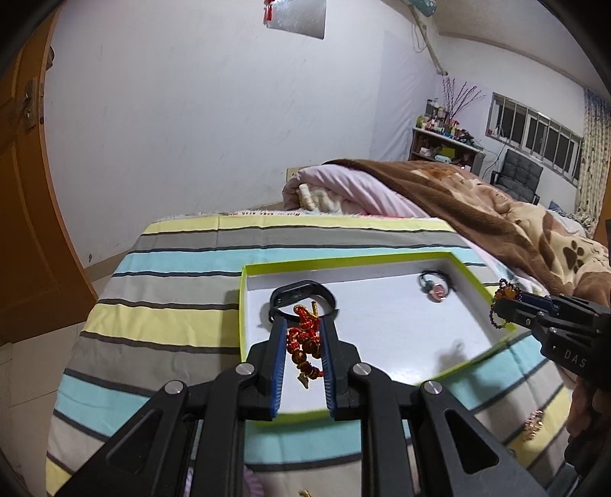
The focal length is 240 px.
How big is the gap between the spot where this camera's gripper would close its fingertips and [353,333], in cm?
9.9

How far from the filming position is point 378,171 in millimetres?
640

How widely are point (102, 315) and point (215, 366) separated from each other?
0.15 meters

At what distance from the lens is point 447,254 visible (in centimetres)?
28.4

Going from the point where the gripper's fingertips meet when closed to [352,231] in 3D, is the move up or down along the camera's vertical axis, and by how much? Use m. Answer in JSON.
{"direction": "up", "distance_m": 0.083}

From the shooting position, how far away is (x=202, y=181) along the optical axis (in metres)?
1.08

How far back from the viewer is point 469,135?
1.52 meters

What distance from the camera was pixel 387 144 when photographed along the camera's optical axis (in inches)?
70.37

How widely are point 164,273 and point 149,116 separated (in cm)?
96.7

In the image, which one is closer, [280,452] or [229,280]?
[280,452]

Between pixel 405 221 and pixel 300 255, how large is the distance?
0.24m

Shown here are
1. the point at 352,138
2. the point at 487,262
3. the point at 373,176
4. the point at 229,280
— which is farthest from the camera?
the point at 352,138

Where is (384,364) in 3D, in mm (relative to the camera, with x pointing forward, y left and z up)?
(184, -73, -90)

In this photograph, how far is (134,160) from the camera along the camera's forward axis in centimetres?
80.5

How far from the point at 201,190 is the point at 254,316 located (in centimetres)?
109.4

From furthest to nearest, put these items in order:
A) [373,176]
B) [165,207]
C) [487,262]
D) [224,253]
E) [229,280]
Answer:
[165,207], [373,176], [487,262], [224,253], [229,280]

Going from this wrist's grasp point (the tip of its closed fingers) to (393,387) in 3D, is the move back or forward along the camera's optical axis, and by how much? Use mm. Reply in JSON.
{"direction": "back", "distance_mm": 68}

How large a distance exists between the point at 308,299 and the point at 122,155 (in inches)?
43.33

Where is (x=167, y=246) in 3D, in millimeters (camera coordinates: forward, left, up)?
(300, 195, 23)

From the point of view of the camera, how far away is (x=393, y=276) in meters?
0.28

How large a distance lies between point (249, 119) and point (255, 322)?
117.2cm

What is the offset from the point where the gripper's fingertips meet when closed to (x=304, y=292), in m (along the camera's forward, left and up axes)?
(0.107, -0.003, 0.004)

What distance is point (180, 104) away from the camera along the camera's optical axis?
0.79 m

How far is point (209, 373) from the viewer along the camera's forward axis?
0.17 m

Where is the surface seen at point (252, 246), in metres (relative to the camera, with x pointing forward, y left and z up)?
(0.314, 0.066, 0.022)

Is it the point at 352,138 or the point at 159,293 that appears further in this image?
the point at 352,138

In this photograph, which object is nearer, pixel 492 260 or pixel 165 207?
pixel 492 260
